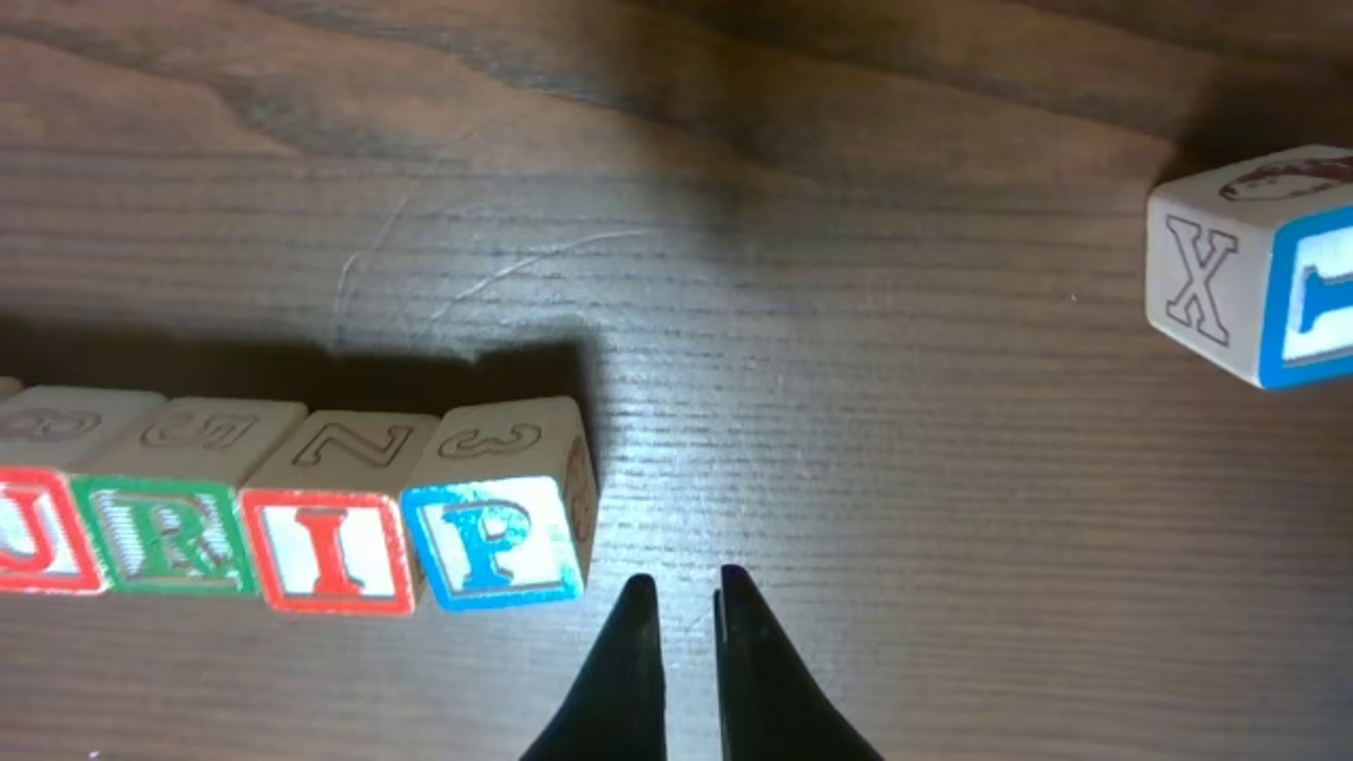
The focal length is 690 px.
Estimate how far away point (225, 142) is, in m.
0.13
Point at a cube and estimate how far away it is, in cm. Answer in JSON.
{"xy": [322, 516], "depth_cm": 12.7}
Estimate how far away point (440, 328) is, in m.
0.14
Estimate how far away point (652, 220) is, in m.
0.13
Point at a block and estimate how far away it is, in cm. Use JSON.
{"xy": [499, 495], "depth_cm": 12.5}
